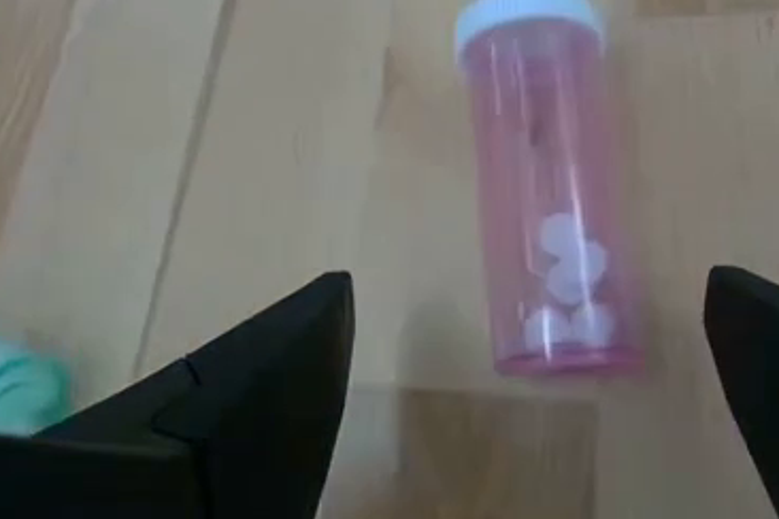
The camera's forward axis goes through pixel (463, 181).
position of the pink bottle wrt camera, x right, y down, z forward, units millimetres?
(18, 24, 119)

